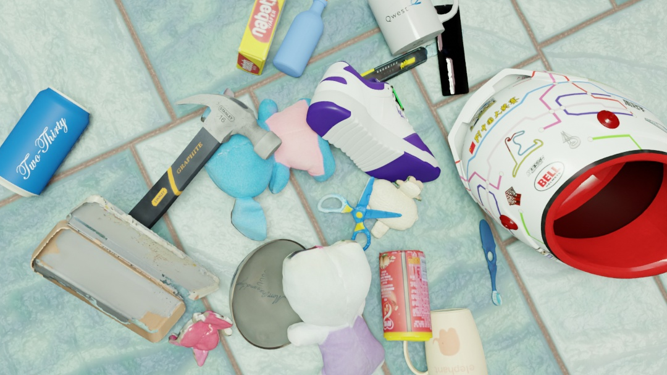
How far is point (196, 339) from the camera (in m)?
0.779
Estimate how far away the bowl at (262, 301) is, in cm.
79.9
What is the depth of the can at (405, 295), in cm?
80.6
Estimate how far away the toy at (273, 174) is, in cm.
80.8
